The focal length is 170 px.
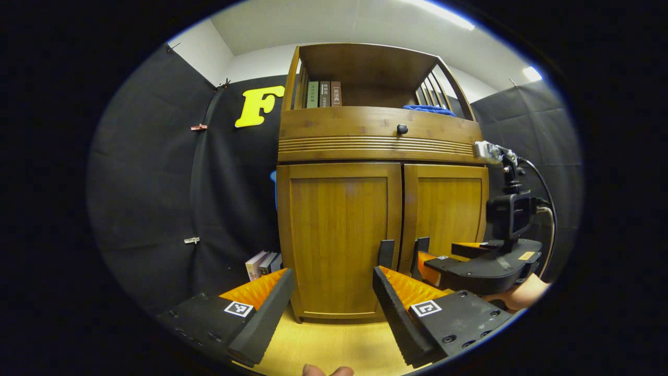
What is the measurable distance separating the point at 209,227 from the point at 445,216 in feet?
3.545

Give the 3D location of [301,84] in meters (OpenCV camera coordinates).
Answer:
(-0.120, -0.470, 0.520)

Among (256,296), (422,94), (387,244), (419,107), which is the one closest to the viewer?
(256,296)

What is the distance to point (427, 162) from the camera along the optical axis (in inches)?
13.69

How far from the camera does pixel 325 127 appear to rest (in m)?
0.362

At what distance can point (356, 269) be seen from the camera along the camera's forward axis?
37.4 centimetres

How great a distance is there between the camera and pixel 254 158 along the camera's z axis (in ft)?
2.607

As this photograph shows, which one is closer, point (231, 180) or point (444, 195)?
point (444, 195)

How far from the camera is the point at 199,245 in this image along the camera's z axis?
695 millimetres

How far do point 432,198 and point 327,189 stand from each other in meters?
0.251

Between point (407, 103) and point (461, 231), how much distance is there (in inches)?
30.47

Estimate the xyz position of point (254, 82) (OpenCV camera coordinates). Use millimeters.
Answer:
(-520, -826, 806)

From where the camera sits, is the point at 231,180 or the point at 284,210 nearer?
the point at 284,210

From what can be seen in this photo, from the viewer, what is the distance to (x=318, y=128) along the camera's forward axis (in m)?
0.363

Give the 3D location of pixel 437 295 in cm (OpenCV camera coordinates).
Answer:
(7.1, 8.0, 7.3)

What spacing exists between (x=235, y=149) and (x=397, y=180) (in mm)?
835

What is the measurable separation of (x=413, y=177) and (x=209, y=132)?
42.28 inches

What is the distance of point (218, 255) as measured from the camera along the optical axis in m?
0.760

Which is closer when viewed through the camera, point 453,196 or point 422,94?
point 453,196

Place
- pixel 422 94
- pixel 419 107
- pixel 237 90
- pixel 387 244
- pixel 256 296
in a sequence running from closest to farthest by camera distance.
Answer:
1. pixel 256 296
2. pixel 387 244
3. pixel 419 107
4. pixel 422 94
5. pixel 237 90

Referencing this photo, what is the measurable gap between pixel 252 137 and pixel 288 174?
0.615 meters

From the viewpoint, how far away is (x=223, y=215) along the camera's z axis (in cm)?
77.8

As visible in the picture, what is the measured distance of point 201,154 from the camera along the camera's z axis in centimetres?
72.7
